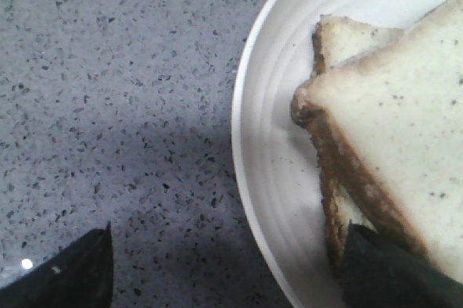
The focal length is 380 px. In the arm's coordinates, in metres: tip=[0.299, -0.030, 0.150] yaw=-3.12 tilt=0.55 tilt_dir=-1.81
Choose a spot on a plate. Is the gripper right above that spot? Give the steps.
Plate: at (274, 152)
Going straight down, the gripper lands at: (208, 263)
Error right in the image ~ 0.025 m
Error up in the image ~ 0.045 m
Image right, in the arm's axes = (cos(yaw), sin(yaw)) = (cos(-3.12), sin(-3.12)) = (-1.000, -0.022)
Image up, in the arm's axes = (-sin(yaw), cos(yaw)) = (0.022, -1.000)
Move = error right * image right + error up * image up = 0.025 * (-1.000, -0.022) + 0.045 * (0.022, -1.000) = (-0.024, -0.046) m
Target = tip + move = (0.299, -0.030) + (-0.024, -0.046) = (0.275, -0.076) m
Length of the move = sqrt((-0.024)**2 + (-0.046)**2) = 0.052 m
Lined up (within 0.02 m)? 0.052 >= 0.02, so no
